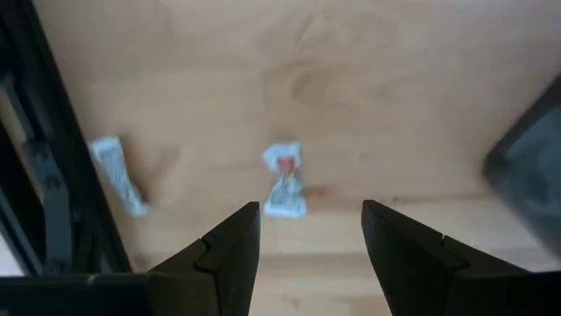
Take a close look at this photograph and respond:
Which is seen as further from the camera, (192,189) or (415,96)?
(192,189)

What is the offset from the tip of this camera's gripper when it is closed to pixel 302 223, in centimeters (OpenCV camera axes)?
(0.4, 2.6, 9.7)

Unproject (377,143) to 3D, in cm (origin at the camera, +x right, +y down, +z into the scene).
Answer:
(5.9, -1.1, 17.8)

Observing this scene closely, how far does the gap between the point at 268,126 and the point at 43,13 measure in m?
0.149

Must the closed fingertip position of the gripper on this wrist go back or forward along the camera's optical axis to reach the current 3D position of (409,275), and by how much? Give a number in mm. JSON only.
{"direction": "back", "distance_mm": 37}

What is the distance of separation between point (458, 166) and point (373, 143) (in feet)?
0.184

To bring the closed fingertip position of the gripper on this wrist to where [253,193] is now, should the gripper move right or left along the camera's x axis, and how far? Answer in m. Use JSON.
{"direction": "left", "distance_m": 0.031}

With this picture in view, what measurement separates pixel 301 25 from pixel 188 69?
7.2 centimetres

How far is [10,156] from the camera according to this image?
0.196m

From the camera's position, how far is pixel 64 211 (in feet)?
0.599

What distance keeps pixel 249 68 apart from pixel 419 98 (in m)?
0.101

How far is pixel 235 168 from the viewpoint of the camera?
0.635 ft

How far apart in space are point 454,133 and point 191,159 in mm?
169

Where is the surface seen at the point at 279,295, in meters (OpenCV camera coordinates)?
(-0.003, 0.112, 0.237)

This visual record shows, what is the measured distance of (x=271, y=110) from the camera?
0.176 m

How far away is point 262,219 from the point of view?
0.208m

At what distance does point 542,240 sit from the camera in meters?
0.179

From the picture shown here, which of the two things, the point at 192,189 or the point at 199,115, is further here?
the point at 192,189

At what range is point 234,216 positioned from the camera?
0.299ft

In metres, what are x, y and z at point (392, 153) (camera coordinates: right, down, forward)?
(0.069, -0.005, 0.180)

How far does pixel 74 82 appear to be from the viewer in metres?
0.181

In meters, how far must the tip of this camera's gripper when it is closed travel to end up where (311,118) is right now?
0.080

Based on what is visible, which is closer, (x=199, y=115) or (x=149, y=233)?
(x=199, y=115)

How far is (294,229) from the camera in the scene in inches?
8.22

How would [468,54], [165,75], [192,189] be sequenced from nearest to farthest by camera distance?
1. [468,54]
2. [165,75]
3. [192,189]

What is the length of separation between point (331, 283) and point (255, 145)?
0.129 metres

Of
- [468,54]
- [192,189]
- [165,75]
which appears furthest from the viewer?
[192,189]
